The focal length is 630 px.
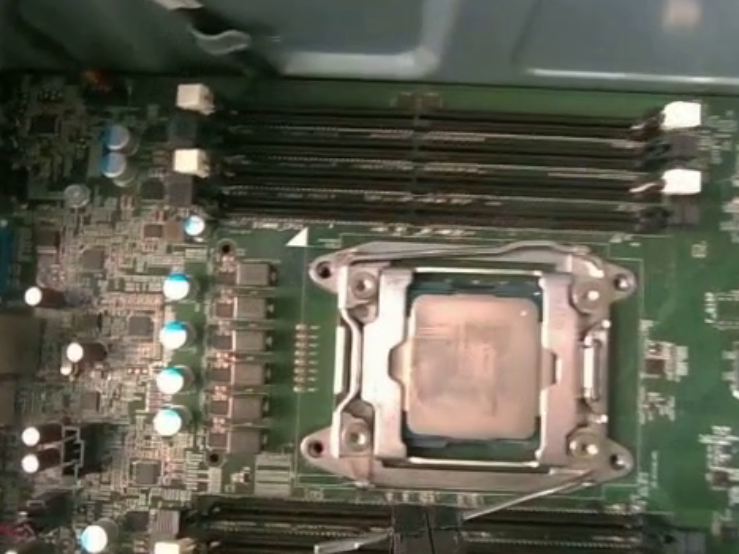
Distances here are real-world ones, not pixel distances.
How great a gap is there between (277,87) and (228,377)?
0.095 m

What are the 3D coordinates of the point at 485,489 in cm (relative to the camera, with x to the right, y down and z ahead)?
(3.6, 6.6, 19.1)

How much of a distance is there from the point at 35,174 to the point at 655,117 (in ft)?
0.649

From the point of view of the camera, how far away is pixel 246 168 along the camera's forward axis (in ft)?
0.659

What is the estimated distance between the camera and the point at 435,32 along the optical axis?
0.180 metres

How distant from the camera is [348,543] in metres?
0.185

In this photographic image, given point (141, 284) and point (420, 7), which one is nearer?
point (420, 7)

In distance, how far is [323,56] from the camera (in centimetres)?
20.2

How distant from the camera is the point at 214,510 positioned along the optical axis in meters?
0.190

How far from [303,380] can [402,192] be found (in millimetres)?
67

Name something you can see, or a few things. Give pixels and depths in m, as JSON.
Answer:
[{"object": "cpu cover", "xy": [361, 372], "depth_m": 0.192}]

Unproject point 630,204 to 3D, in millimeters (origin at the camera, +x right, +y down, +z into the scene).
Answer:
(82, -23, 196)

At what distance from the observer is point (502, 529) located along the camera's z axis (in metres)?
0.189

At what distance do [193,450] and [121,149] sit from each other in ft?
0.318

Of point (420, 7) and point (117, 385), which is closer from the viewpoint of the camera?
point (420, 7)

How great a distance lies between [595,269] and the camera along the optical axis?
7.63 inches

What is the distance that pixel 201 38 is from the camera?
18.5 cm
